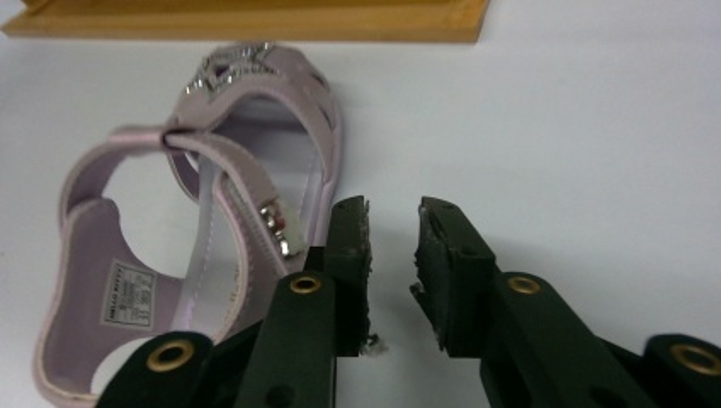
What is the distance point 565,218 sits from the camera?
126 millimetres

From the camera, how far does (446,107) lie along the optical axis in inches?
6.63

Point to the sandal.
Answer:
(211,211)

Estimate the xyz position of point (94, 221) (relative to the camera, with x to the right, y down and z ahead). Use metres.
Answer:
(-0.076, 0.005, 0.105)

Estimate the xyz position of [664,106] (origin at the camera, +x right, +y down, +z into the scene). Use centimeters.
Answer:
(11.6, -3.7, 14.0)

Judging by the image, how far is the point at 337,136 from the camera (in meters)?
0.162

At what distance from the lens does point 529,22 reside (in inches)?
7.29

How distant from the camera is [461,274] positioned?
72 mm

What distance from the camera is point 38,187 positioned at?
0.711ft

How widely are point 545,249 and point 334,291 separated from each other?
85mm

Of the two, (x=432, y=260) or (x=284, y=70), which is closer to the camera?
(x=432, y=260)

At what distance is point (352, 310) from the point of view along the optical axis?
2.99 inches

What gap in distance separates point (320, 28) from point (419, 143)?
10.8 centimetres

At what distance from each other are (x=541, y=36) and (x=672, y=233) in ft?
0.363

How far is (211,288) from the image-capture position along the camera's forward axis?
147mm

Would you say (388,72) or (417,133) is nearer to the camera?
(417,133)

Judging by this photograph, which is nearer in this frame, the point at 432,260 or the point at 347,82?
the point at 432,260
